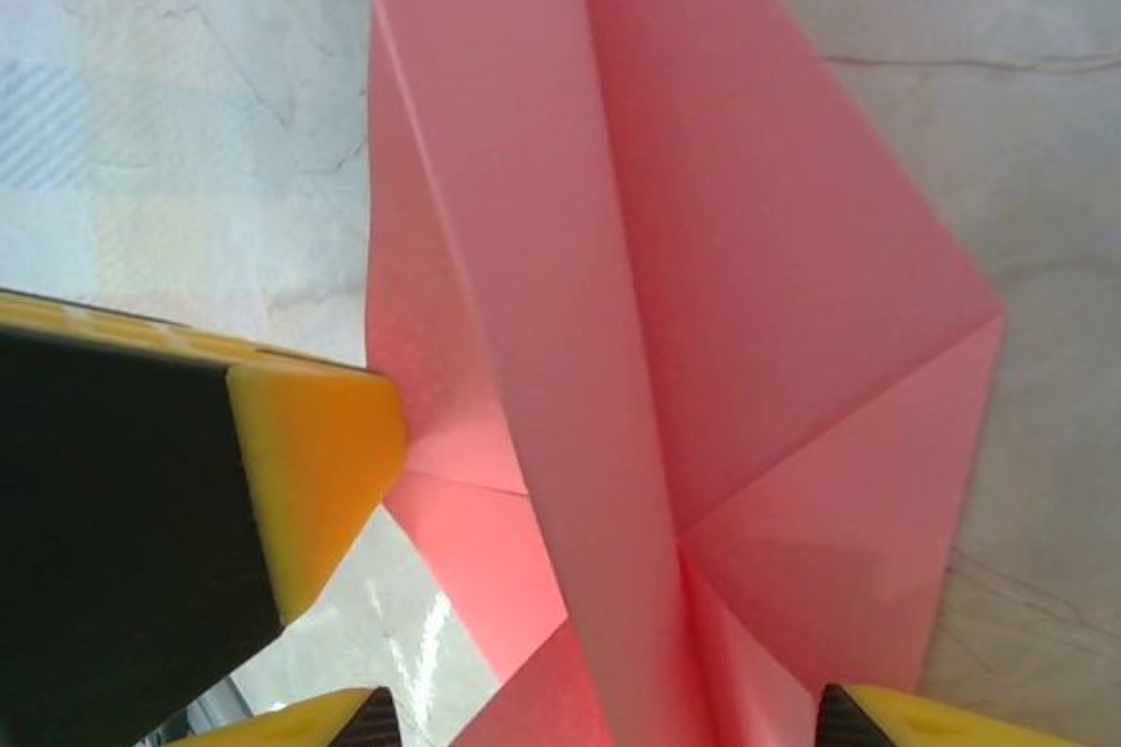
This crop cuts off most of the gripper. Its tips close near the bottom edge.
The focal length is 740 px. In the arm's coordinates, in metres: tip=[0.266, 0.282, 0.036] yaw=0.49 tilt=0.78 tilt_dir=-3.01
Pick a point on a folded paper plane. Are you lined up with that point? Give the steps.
Folded paper plane: pixel (718, 368)
Where the gripper would land, going straight down: (713, 658)
Gap right in the image ≈ -0.001 m
Gap up in the image ≈ 0.043 m
Image right, in the arm's axes = (cos(yaw), sin(yaw)) = (cos(0.49), sin(0.49)) = (0.882, 0.471)
Image up, in the arm's axes = (-sin(yaw), cos(yaw)) = (-0.471, 0.882)
Move = gap right * image right + gap up * image up = -0.001 * (0.882, 0.471) + 0.043 * (-0.471, 0.882) = (-0.021, 0.037) m
New position = tip + move = (0.266, 0.282) + (-0.021, 0.037) = (0.245, 0.319) m
Distance to move = sqrt((-0.021)^2 + 0.037^2) = 0.043 m
Lined up (within 0.02 m)? 0.043 >= 0.02, so no
